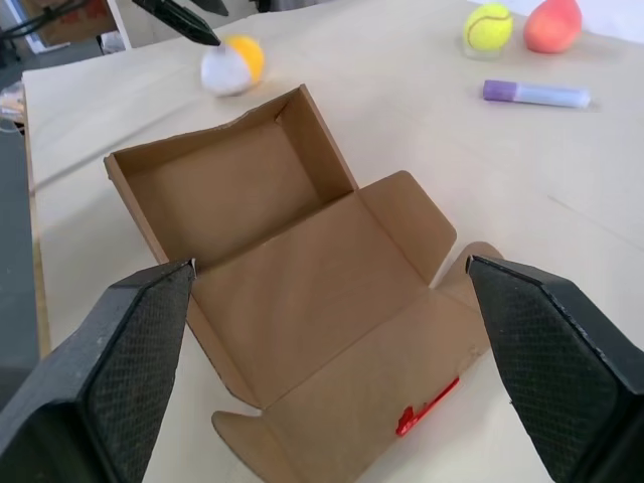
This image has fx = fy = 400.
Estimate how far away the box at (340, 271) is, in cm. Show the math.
Physical size ≈ 17.7 cm
Edges: (194, 333), (451, 225)
Size in pixels = √((451 − 194)² + (333 − 225)²) = 279 px
Depth = focal length × physical size / size in pixels = 400 × 17.7 / 279 = 25.4 cm
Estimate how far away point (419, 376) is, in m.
0.23
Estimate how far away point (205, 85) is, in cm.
51.7
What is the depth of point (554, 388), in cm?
6.9
